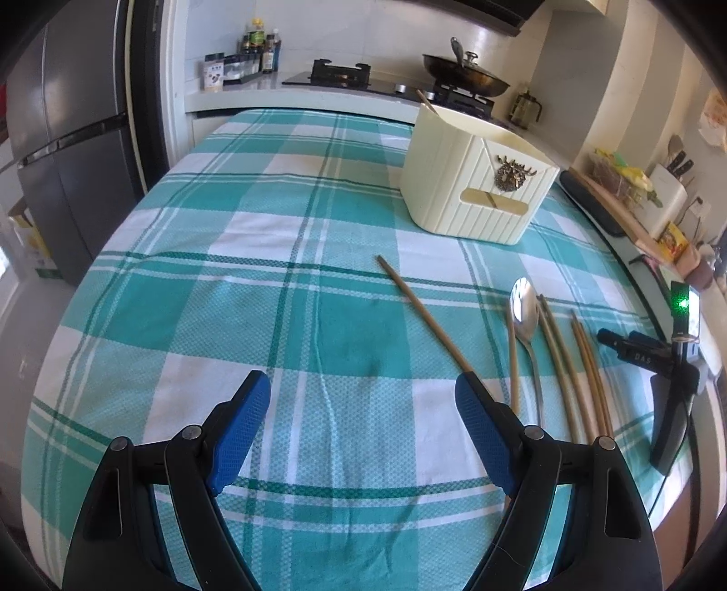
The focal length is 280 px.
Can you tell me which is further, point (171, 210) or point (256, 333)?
point (171, 210)

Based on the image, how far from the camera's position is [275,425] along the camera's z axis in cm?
15.2

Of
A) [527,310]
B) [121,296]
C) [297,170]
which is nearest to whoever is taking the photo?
[121,296]

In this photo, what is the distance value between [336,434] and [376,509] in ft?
0.18

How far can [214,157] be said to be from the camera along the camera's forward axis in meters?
0.36

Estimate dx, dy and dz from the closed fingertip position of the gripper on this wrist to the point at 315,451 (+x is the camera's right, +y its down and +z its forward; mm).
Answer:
(-27, 54, 18)

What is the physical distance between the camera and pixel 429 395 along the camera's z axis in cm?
18.4

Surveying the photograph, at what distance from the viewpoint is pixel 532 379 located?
20.4 centimetres

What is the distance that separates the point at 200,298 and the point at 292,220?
12.7 cm

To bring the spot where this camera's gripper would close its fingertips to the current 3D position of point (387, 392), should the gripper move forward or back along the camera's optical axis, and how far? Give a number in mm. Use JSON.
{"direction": "forward", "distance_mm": 51}

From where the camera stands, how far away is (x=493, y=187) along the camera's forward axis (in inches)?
10.10

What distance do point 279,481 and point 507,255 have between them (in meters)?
0.33

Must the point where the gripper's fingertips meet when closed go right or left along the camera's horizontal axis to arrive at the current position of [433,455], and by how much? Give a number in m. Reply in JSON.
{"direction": "right", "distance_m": 0.047}

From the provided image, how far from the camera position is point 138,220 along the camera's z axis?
24.3cm

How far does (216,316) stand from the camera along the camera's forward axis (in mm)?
192

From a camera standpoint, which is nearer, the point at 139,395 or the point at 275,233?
the point at 139,395

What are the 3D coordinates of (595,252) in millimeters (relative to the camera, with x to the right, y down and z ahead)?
(467, -97, 407)

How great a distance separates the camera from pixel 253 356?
179 millimetres

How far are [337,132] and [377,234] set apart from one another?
339 mm

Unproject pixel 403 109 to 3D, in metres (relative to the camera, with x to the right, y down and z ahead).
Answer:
(0.103, -0.470, 0.569)

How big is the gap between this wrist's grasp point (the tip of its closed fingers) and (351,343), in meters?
0.07

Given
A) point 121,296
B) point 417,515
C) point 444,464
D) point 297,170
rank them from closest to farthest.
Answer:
point 417,515
point 444,464
point 121,296
point 297,170

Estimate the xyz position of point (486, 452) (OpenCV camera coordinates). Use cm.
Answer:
(4.3, 5.1, 7.8)

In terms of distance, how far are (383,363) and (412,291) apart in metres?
0.07

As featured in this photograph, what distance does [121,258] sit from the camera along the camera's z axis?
206 mm

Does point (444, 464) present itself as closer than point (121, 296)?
Yes

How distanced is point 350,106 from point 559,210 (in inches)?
21.31
